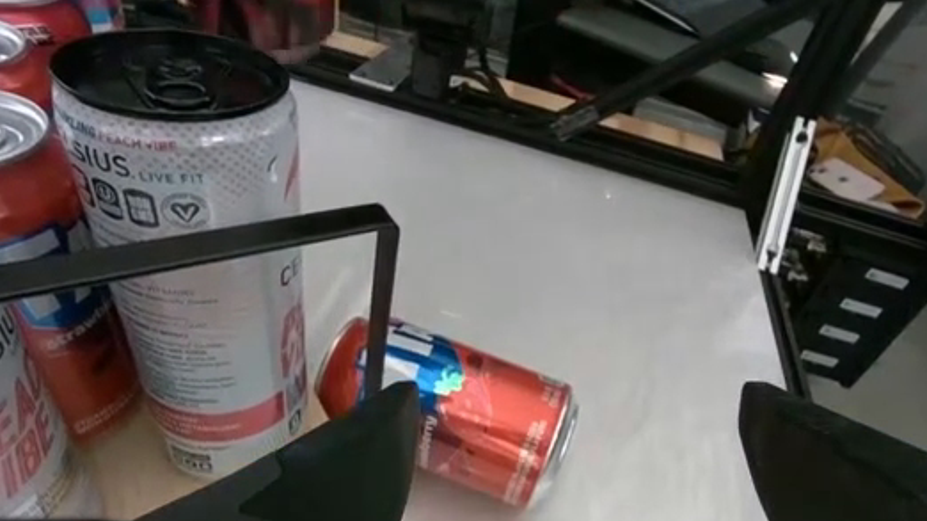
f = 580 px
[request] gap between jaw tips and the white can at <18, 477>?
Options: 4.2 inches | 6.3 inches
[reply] 6.3 inches
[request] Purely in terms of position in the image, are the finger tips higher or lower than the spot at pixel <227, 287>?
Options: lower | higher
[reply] lower
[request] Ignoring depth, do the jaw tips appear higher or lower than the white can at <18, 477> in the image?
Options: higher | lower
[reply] higher
